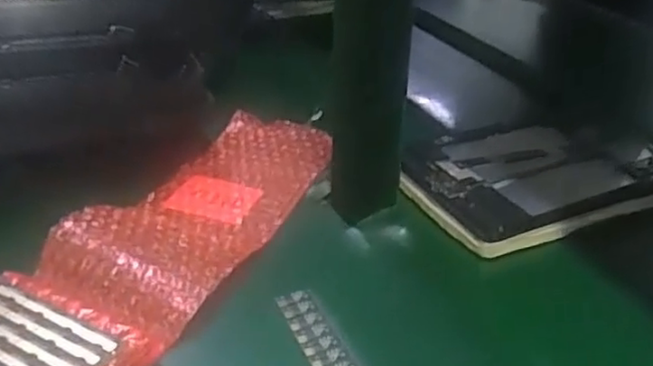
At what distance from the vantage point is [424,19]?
3.374ft

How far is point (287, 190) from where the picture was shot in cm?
56.0

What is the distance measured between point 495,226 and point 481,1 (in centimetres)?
85.0

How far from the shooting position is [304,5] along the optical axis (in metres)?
1.01

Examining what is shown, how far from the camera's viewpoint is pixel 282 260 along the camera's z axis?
481 mm

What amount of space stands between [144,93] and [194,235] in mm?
146

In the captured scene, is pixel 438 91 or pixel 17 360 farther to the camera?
pixel 438 91

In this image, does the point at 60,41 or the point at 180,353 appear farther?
the point at 60,41

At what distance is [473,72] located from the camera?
103.9 centimetres

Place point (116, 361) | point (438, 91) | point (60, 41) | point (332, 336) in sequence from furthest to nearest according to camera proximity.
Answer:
point (438, 91), point (60, 41), point (332, 336), point (116, 361)

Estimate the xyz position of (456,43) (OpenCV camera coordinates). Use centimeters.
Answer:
(20.3, -21.7, 102.3)

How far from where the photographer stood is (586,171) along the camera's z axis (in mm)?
572

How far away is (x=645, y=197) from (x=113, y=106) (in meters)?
0.45

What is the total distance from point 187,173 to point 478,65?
59.8cm

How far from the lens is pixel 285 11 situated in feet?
3.33

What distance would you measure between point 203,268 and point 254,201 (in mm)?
108

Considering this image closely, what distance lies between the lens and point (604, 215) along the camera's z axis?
536mm

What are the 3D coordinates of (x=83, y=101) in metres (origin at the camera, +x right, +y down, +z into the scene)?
(-0.194, -0.065, 0.543)

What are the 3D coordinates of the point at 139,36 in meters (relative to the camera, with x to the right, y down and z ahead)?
(-0.149, -0.117, 0.542)

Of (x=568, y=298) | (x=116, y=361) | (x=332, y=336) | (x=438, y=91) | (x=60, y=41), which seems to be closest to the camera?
(x=116, y=361)

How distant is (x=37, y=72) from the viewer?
519 millimetres

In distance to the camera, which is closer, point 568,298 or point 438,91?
point 568,298

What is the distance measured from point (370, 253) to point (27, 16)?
1.022 ft
